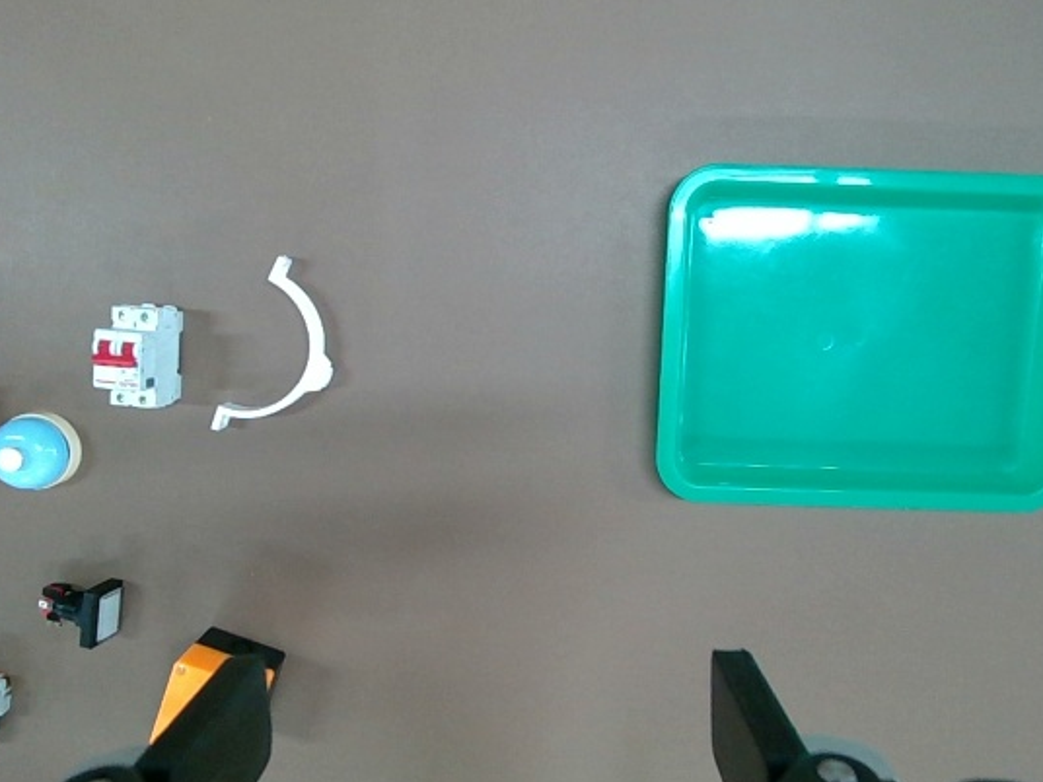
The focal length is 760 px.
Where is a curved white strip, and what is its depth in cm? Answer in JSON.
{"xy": [316, 374], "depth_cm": 60.4}
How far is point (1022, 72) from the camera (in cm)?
58.2
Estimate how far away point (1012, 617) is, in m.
0.641
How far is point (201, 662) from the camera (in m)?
0.598
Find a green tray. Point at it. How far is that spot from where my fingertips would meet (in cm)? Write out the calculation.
Where the fingertips would meet: at (489, 666), depth ≈ 16.4 cm
Green tray: at (874, 345), depth ≈ 61.2 cm
Forward = object depth − fingertip depth = 61.2 − 16.4 = 44.8 cm
Right of the fingertips ≈ 28.4 cm
Down from the fingertips ≈ -9.8 cm
Straight-line distance = √(forward² + right² + down²) = √(44.8² + 28.4² + (-9.8)²) = 53.9 cm
